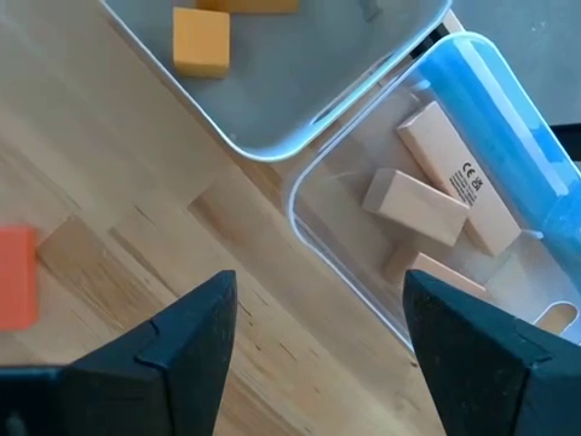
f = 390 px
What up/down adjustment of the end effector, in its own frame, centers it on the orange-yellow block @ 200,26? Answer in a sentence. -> For the arm to point straight at the orange-yellow block @ 200,26, its up/down shift in the gripper's frame is 80mm up.
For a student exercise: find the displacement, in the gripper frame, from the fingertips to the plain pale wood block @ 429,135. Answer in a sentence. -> The fingertips will meet the plain pale wood block @ 429,135 after a gripper-frame move of 85mm right, 16mm up and 172mm forward.
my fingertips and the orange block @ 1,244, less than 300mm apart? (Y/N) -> Y.
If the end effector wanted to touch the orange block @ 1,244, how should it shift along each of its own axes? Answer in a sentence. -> Measured from the fingertips in the end effector's frame, the orange block @ 1,244 lies 176mm left, 37mm down and 110mm forward.
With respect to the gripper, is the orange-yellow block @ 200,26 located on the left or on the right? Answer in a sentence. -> Horizontally, the orange-yellow block @ 200,26 is offset from the gripper to the left.
